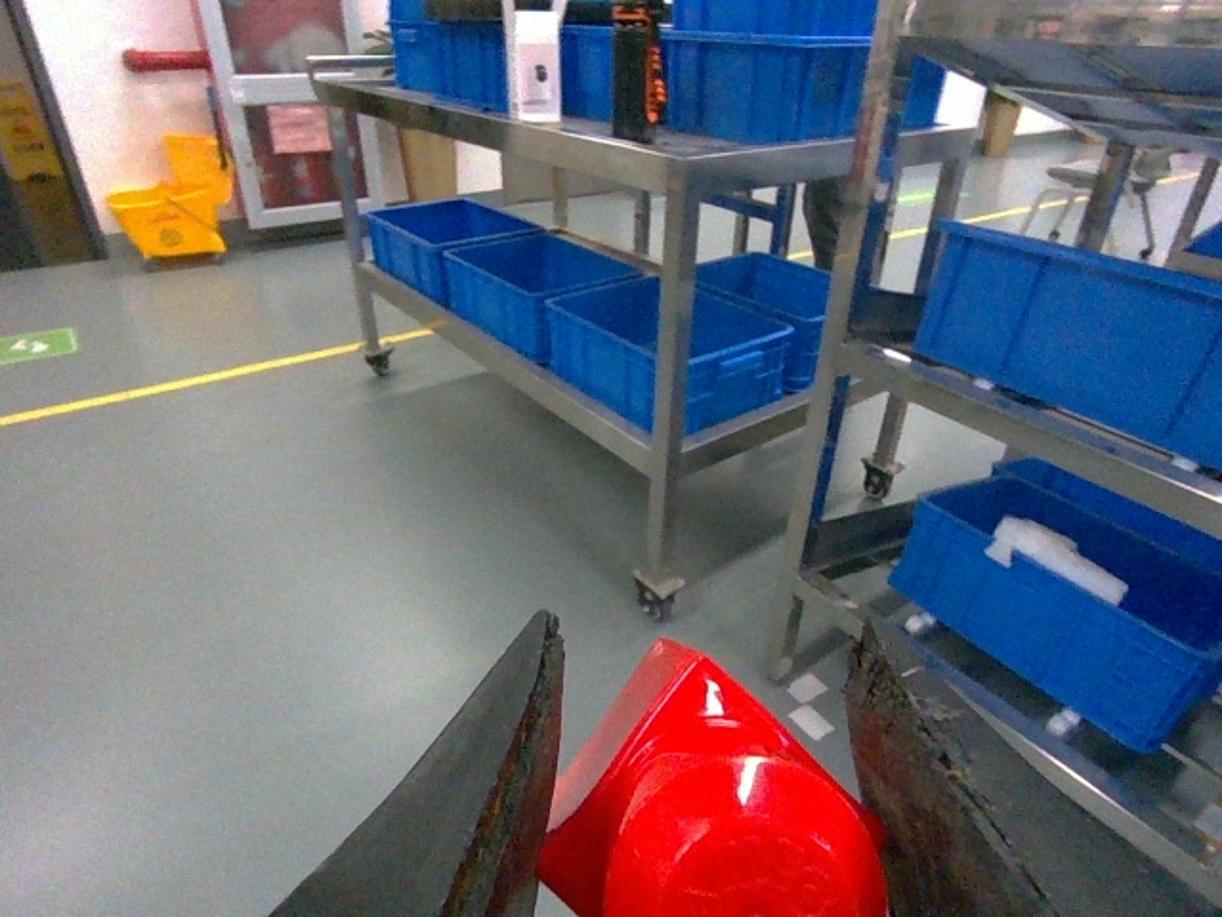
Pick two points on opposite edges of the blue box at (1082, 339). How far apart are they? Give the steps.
Real span ≈ 17.5 cm
Opposite edges: (1065, 408), (1103, 256)
Span in pixels = √((1103 − 1065)² + (408 − 256)²) = 157 px
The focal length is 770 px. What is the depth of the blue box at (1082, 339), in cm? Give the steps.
Depth = focal length × real span ÷ span in pixels = 770 × 17.5 ÷ 157 = 85.8 cm
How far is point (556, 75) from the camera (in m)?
1.553
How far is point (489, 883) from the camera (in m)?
0.068
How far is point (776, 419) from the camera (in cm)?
155.2
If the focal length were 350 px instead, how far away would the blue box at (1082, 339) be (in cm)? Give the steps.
Depth = focal length × real span ÷ span in pixels = 350 × 17.5 ÷ 157 = 39.0 cm
